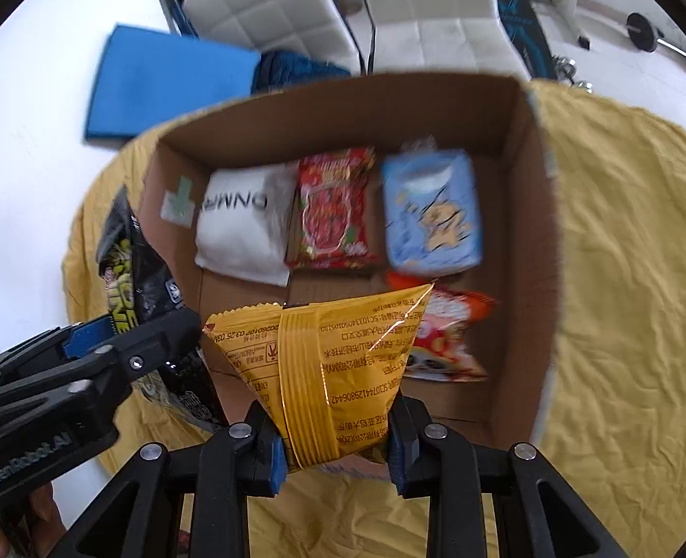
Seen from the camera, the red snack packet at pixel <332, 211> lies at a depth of 24 cm.
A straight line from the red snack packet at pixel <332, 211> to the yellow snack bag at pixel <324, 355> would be 18 cm long.
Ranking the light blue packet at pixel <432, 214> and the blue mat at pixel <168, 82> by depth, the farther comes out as the blue mat.
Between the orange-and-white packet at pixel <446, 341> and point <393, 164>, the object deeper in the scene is point <393, 164>.
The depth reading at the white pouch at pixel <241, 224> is 24 cm.
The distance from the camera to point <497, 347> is 21 cm.
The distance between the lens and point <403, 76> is 16 cm.
